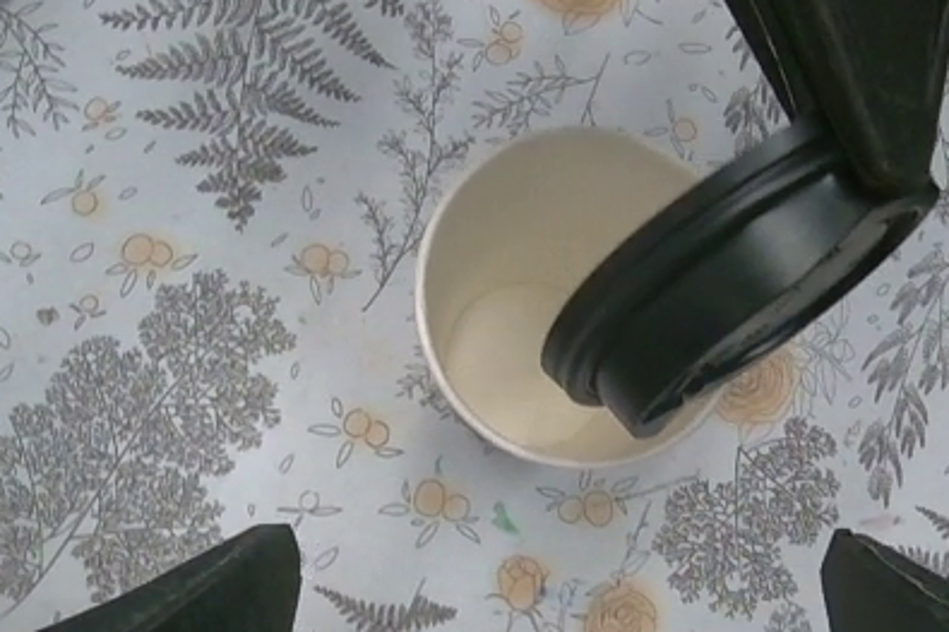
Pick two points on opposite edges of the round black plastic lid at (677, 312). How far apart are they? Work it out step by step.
Actual size ≈ 6.8 cm
Opposite edges: (571, 396), (849, 178)
Size in pixels = sqrt((849 - 571)^2 + (396 - 178)^2) = 353 px
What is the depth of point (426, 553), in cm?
33.3
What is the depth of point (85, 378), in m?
0.317
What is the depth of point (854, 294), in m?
0.375
